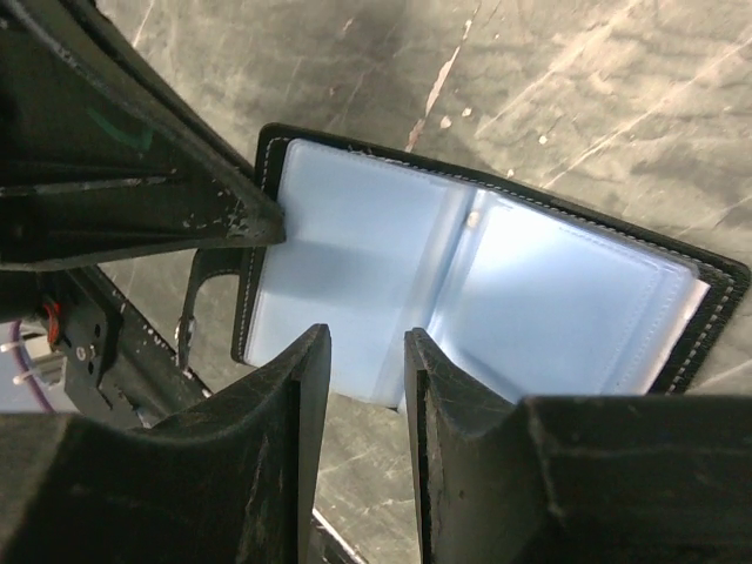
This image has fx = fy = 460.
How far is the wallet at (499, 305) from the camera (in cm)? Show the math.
True size ≈ 14.3 cm
Edge pixels: (268, 248), (705, 357)
Apparent size = √((705 − 268)² + (357 − 248)²) = 450 px
Depth = focal length × true size ÷ apparent size = 460 × 14.3 ÷ 450 = 14.6 cm
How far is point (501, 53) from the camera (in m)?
0.153
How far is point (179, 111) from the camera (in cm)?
13.6
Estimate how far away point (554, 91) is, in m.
0.146
